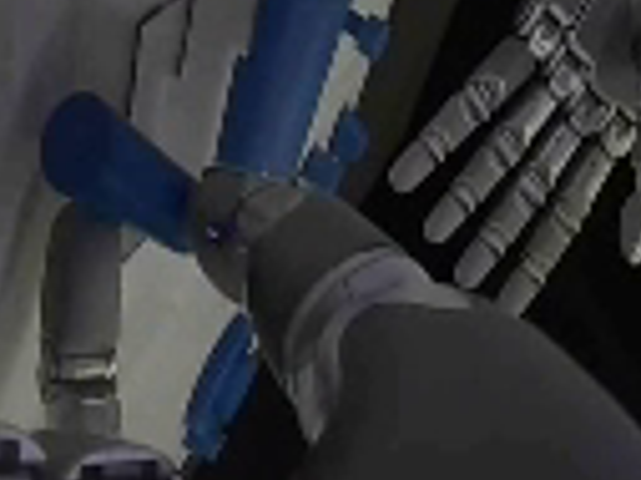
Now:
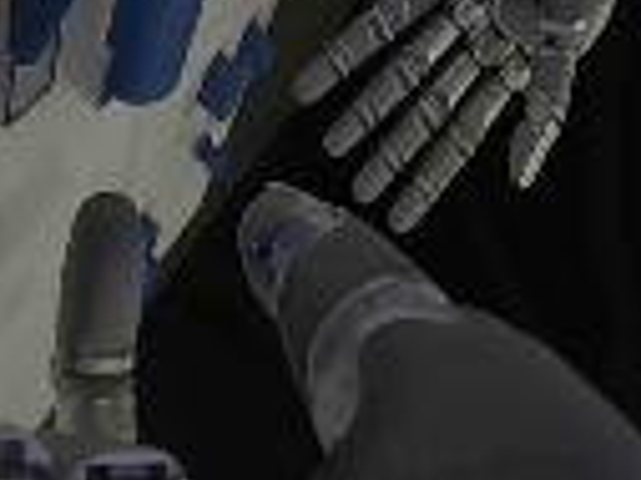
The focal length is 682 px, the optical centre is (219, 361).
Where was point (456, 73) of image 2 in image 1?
[557, 145]
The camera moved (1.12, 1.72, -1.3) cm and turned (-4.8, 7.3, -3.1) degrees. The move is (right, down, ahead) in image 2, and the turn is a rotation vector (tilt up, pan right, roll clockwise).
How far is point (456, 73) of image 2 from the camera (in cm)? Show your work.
Match in image 1: (557, 145)
Lens distortion: too large to triangulate
Depth ≈ 36.2 cm
